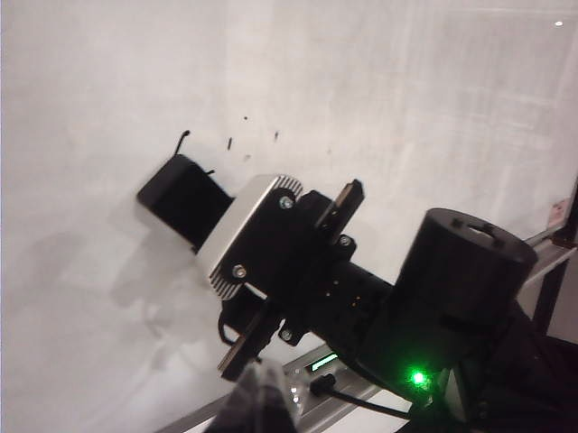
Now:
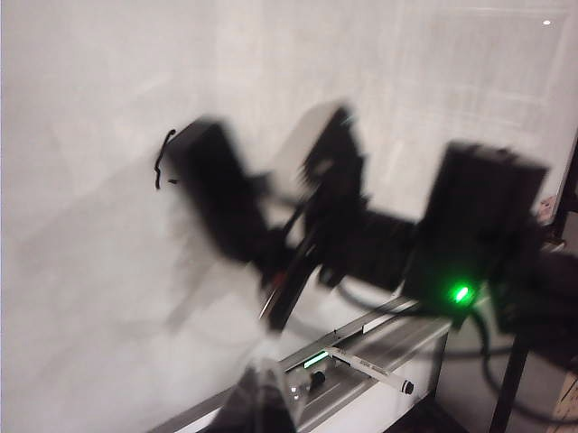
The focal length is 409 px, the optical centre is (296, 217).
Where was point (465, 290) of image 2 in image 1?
moved
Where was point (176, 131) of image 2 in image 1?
[190, 132]
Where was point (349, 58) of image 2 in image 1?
[360, 59]
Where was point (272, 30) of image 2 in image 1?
[284, 31]
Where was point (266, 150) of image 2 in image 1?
[278, 151]
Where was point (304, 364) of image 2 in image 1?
[312, 366]
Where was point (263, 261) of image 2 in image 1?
moved
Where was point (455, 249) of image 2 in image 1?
moved
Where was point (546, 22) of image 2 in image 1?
[558, 23]
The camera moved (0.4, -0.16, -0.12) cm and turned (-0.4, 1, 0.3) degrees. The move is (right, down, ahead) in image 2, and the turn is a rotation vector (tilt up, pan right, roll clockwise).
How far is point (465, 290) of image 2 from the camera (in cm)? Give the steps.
Same point in image 1: it moved, so can't triangulate
Estimated depth ≈ 26.4 cm
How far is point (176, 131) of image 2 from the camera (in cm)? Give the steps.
Same point in image 1: (190, 132)
Lens distortion: small
With the camera's turn undone = (190, 132) rotated by (0.4, -1, -0.3) degrees = (182, 129)
Parallax in x = 182 - 176 = 6 px, too small to triangulate
Estimated depth ≈ 32.1 cm
